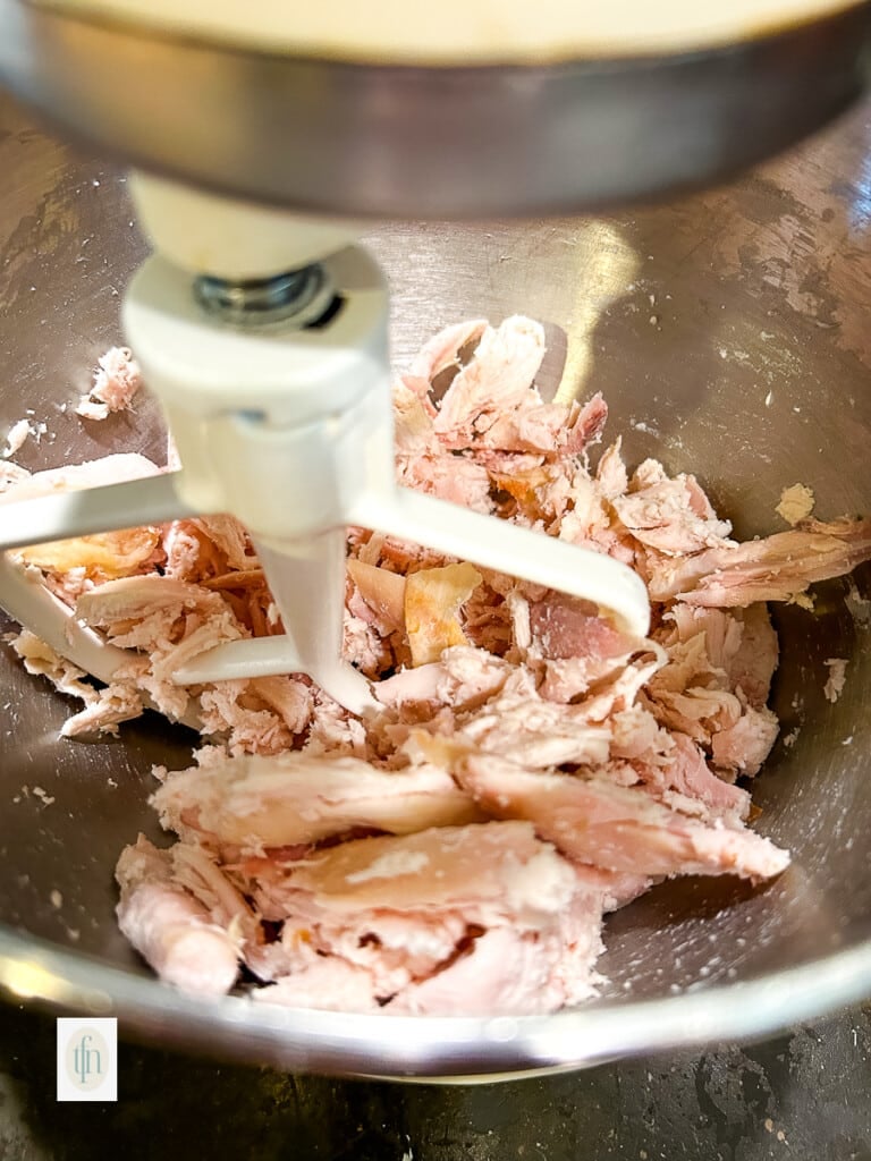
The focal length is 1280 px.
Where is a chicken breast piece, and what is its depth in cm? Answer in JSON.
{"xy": [618, 823], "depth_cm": 24.5}
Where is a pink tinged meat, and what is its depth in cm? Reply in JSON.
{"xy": [444, 913], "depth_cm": 24.2}
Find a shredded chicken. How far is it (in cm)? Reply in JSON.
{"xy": [111, 386], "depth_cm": 30.9}
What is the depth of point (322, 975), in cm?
24.0
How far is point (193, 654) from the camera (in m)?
0.28
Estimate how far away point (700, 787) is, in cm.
27.8
